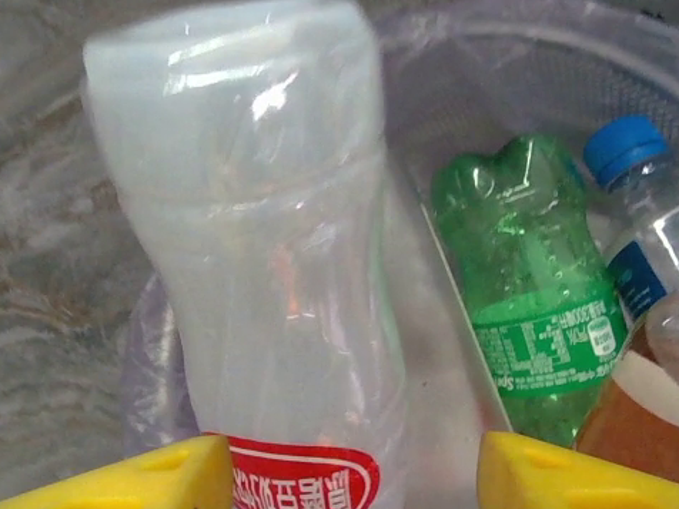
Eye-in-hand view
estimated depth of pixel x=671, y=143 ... 23.6 cm
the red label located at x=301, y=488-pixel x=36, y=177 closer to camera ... The red label located at x=301, y=488
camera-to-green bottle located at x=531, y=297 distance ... 22.5 cm
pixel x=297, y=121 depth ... 9.4 cm
